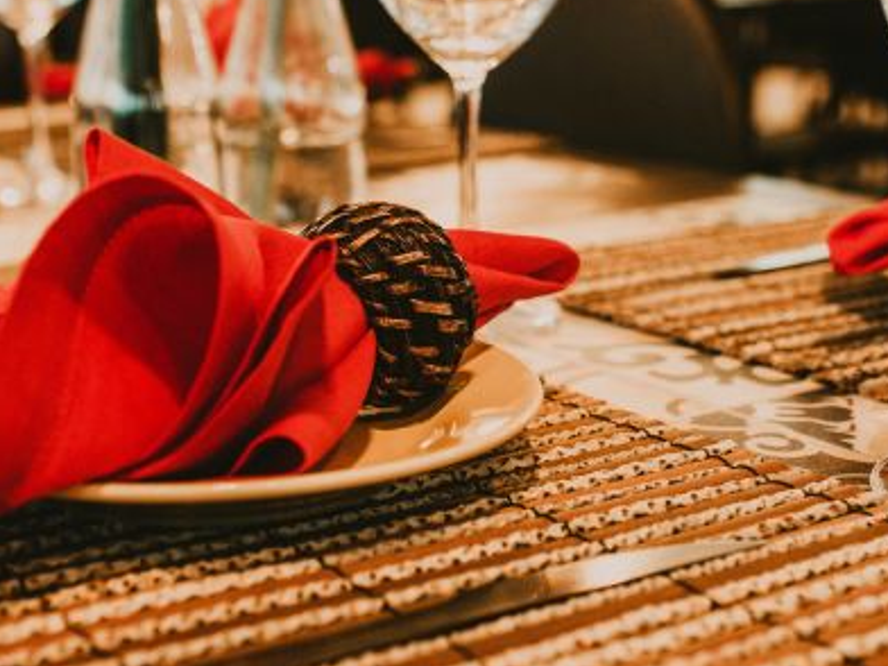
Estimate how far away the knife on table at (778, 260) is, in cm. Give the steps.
Edges: (712, 274), (829, 251)
Real span ≈ 6.2 cm
Span in the image = √((829 − 712)² + (274 − 251)²) = 119 px
Focal length ≈ 1720 px
Depth = focal length × real span ÷ span in the image = 1720 × 6.2 ÷ 119 = 89.6 cm
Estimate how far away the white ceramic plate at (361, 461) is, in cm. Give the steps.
Edges: (93, 504), (515, 353)
Real span ≈ 14.2 cm
Span in the image = √((515 − 93)² + (504 − 353)²) = 448 px
Depth = focal length × real span ÷ span in the image = 1720 × 14.2 ÷ 448 = 54.5 cm
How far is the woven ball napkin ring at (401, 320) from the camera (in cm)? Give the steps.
Edges: (352, 203), (419, 412)
Real span ≈ 7.2 cm
Span in the image = √((419 − 352)² + (412 − 203)²) = 219 px
Depth = focal length × real span ÷ span in the image = 1720 × 7.2 ÷ 219 = 56.5 cm
